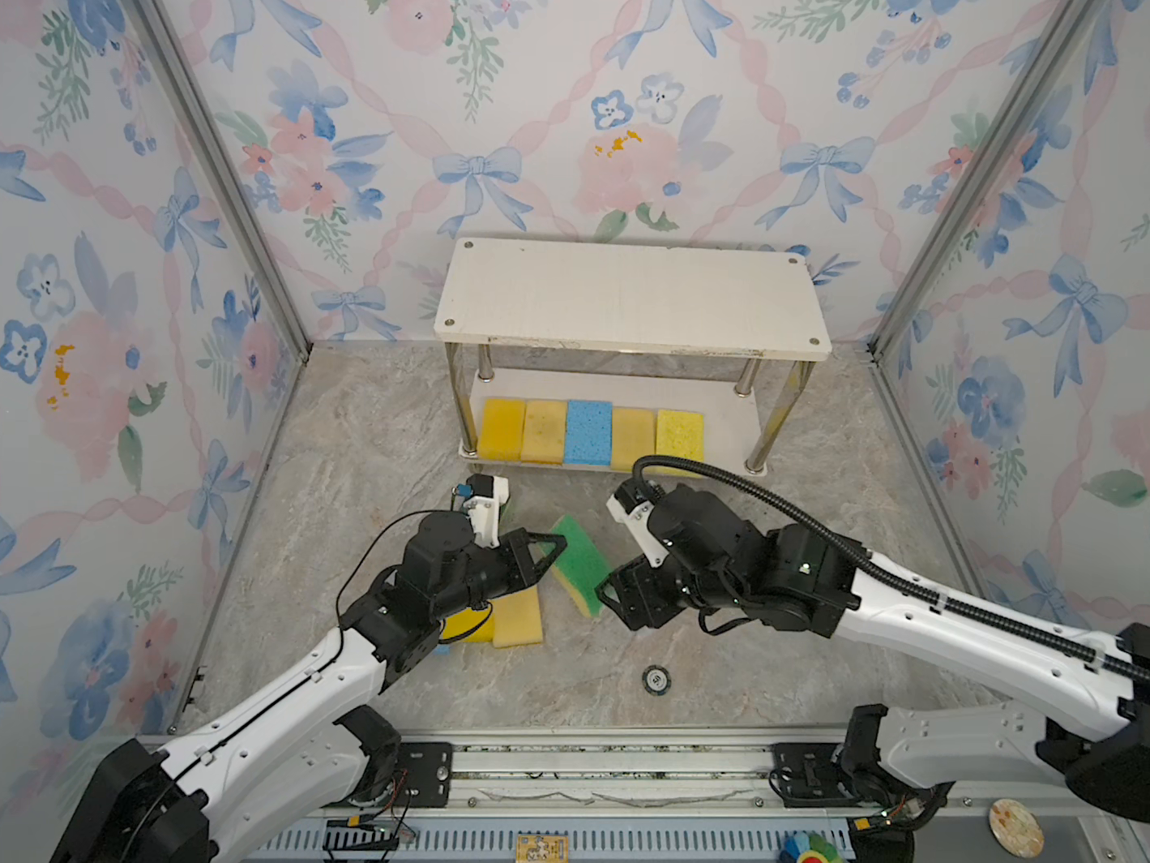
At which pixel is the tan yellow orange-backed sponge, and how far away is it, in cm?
(545, 422), 100.2 cm
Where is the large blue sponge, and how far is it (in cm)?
(587, 423), 100.9 cm
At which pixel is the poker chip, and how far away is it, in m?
(655, 680), 0.830 m
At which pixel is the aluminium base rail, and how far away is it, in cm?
(463, 796), 74.4 cm
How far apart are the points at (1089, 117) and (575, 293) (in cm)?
70.9
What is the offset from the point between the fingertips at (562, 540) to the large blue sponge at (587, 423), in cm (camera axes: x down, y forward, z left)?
-14.5, 22.8, -4.5
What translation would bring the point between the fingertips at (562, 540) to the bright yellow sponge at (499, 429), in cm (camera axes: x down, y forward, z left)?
-13.6, 19.9, 9.9
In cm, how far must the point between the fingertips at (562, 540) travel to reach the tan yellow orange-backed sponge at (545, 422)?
26.6
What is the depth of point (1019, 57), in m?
0.848
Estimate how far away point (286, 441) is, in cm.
108.9
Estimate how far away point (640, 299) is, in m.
0.808
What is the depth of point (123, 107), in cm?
76.6
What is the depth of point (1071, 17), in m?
0.779
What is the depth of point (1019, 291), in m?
0.919
